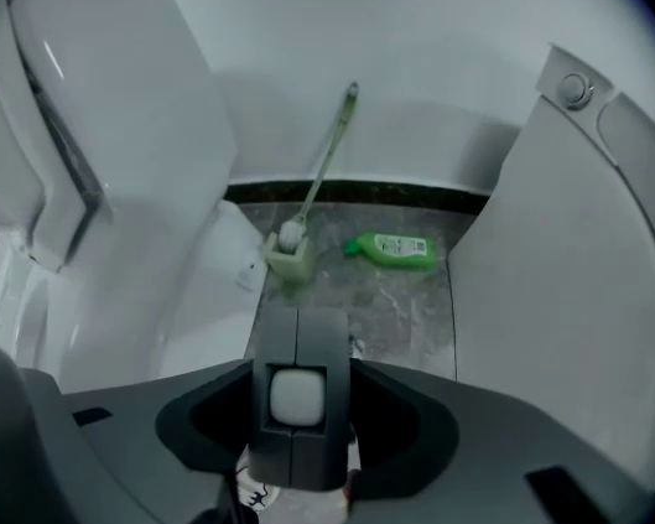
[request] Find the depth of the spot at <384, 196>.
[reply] 53.5cm
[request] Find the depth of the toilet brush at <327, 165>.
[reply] 37.8cm
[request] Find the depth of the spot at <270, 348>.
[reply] 7.8cm
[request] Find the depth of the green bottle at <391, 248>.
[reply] 47.6cm
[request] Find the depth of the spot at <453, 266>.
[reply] 46.3cm
